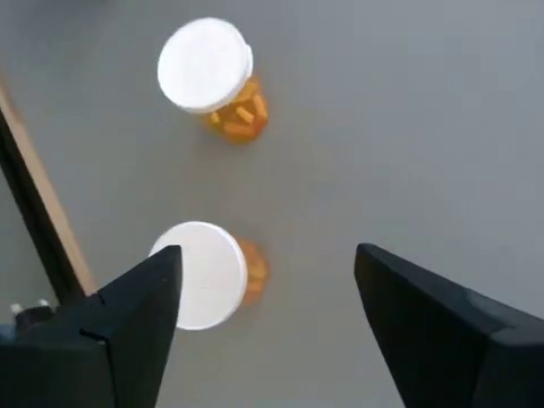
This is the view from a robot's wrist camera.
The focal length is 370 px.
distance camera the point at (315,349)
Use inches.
7.7 in
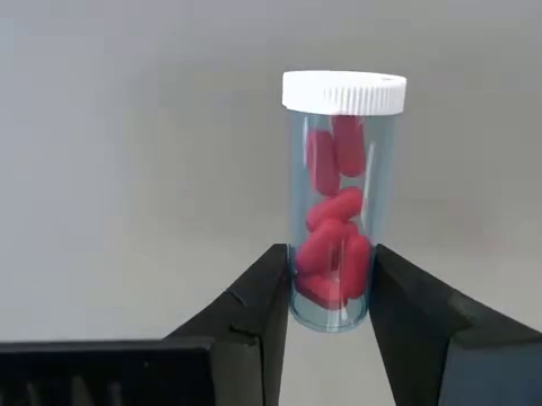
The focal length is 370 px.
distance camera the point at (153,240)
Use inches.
6.1 in
